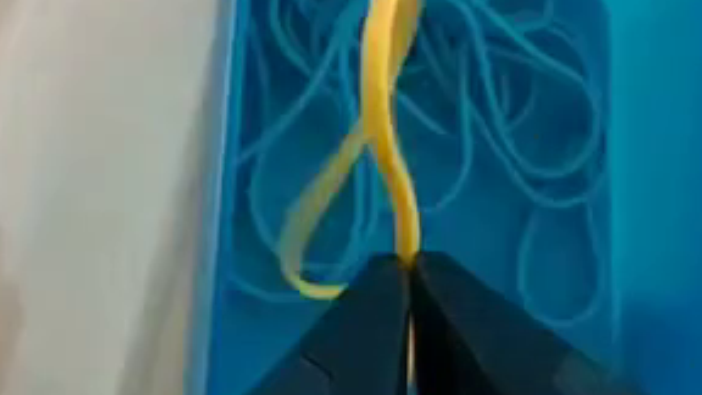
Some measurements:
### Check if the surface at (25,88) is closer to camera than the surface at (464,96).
Yes

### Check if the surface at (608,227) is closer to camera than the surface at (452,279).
No

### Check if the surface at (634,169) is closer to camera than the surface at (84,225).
No

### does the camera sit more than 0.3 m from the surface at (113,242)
No

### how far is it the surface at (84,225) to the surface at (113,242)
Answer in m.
About 0.007 m apart.

